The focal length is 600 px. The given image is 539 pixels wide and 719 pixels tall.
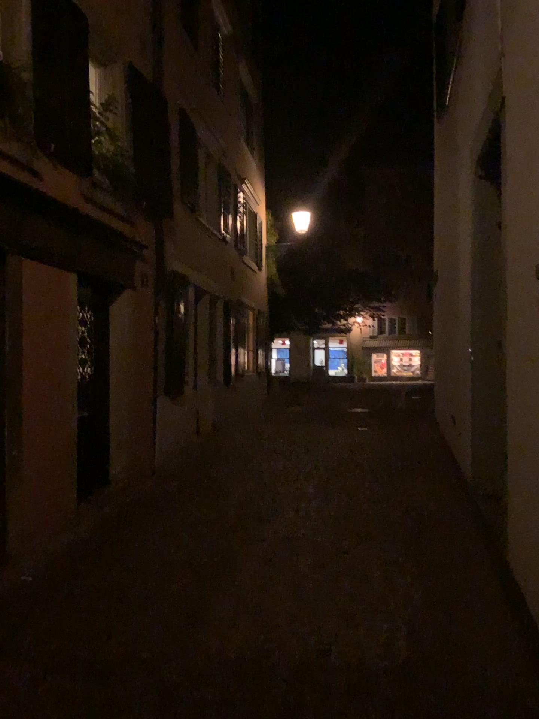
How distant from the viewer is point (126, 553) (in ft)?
14.3

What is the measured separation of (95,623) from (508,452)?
8.33ft

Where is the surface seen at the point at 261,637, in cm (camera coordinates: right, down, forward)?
(-4, 151, 316)

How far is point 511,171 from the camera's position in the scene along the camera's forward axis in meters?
3.44

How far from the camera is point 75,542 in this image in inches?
178

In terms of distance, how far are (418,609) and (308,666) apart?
0.83m

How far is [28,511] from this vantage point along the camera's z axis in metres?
4.23

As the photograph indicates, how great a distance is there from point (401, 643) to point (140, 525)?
8.47ft

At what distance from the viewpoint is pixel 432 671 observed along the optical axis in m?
2.79

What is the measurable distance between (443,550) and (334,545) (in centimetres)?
78

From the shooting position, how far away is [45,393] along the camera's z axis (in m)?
4.47

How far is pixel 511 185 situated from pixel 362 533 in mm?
2753

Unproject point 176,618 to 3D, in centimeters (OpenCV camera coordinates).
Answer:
(-52, 151, 340)

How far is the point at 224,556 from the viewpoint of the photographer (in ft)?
14.2

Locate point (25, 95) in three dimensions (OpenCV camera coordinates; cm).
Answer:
(-157, -166, 388)

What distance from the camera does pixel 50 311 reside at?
4.54 metres

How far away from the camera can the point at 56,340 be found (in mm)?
4633
